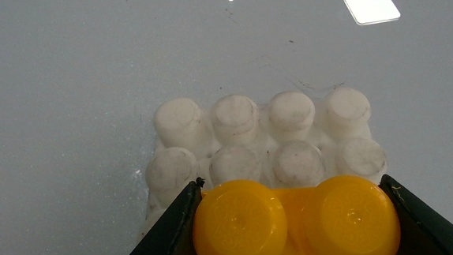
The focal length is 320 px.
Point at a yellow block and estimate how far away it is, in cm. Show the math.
Location: (327, 235)
Edges: (194, 238), (399, 230)
Size in the image = √((399 − 194)² + (238 − 230)²) = 205 px
True size ≈ 5.3 cm
Distance from the camera = focal length × true size / size in the image = 320 × 5.3 / 205 = 8.3 cm
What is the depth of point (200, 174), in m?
0.158
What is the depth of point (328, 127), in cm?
16.7
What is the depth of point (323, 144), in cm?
16.5
